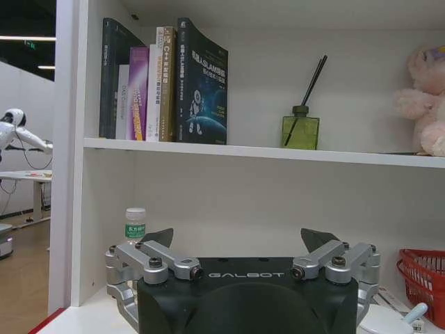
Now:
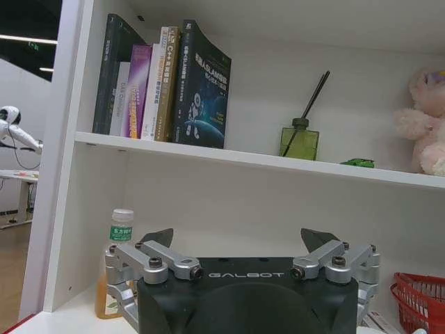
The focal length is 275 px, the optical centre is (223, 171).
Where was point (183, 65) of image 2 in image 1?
[181, 64]
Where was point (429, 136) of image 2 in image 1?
[429, 114]
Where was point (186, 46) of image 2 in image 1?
[182, 45]
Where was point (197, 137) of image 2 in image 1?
[200, 133]
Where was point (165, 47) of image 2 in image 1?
[162, 48]
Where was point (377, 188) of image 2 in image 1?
[379, 168]
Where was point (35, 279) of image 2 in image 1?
[59, 276]
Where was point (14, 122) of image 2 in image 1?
[20, 124]
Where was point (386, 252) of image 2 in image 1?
[389, 231]
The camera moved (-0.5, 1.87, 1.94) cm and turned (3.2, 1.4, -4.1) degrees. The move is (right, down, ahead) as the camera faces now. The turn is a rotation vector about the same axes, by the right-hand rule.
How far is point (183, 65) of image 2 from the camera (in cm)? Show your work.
Same point in image 1: (181, 64)
Lens distortion: small
Corrected for the turn = (181, 64) rotated by (-3.2, -1.4, 4.1) degrees = (182, 78)
Shift in y = 78 - 65 = 13 px
Pixels from centre = 78 - 171 = -93 px
Depth = (focal length * move down - pixels from centre * move ahead) / shift = (275 * 1.87 - (-93) * 1.94) / 13 = (514.25 - (-180.42)) / 13 = 694.67 / 13 = 53.4 cm
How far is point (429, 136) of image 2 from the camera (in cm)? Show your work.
Same point in image 1: (429, 114)
Lens distortion: small
Corrected for the turn = (429, 114) rotated by (-3.2, -1.4, 4.1) degrees = (420, 145)
Shift in x = 420 - 429 = -9 px, too small to triangulate
Depth: about 57.1 cm
